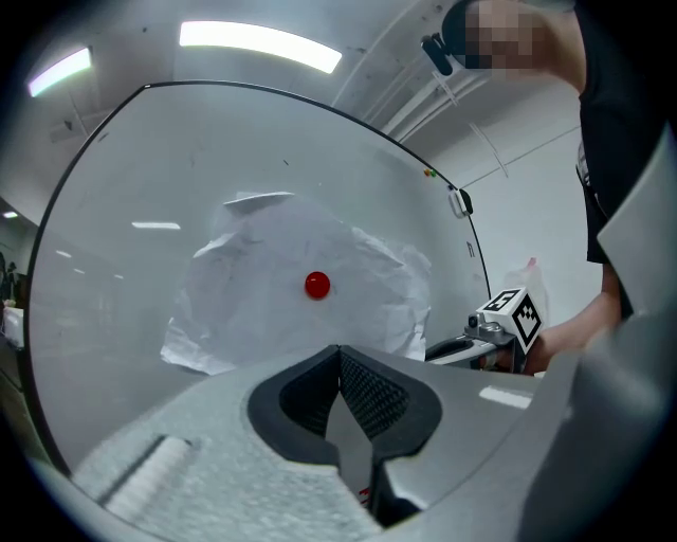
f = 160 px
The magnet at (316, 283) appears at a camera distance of 0.178 meters.
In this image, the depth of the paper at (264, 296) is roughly 0.151 meters.
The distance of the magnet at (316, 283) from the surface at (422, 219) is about 0.309 meters.
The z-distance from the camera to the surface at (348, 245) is 0.214 meters.
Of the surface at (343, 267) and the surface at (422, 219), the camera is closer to the surface at (343, 267).
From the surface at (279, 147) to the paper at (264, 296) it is 0.231 meters.
